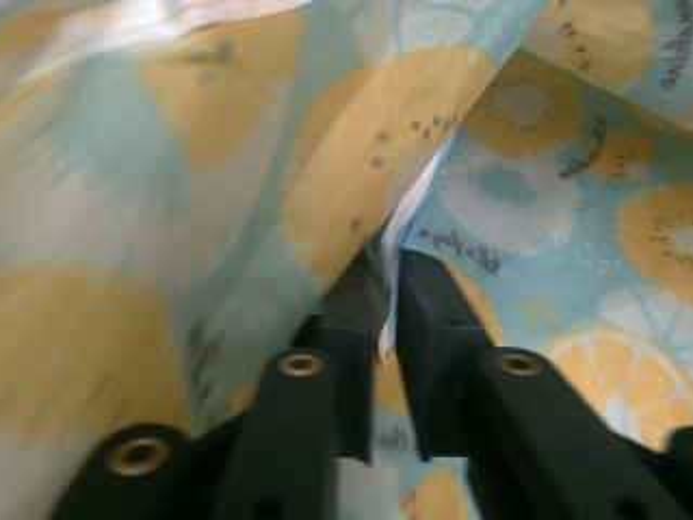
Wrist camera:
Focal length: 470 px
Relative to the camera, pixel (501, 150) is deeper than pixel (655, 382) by 36 mm.
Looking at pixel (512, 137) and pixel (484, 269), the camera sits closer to pixel (484, 269).
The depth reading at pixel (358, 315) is 82 mm.
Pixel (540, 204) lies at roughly 160 mm from the camera.
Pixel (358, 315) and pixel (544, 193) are 109 mm apart.
